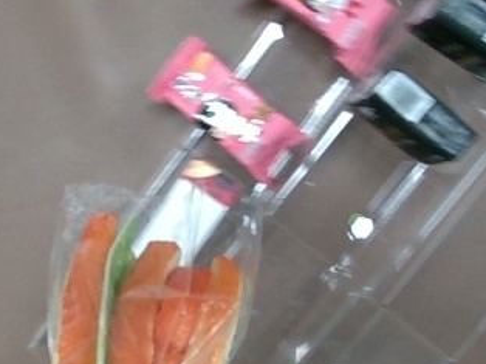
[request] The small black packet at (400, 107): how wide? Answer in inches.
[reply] approximately 1.5 inches
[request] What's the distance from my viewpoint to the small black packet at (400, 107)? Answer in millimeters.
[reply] approximately 382 millimeters
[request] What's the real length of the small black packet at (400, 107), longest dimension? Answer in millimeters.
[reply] approximately 71 millimeters
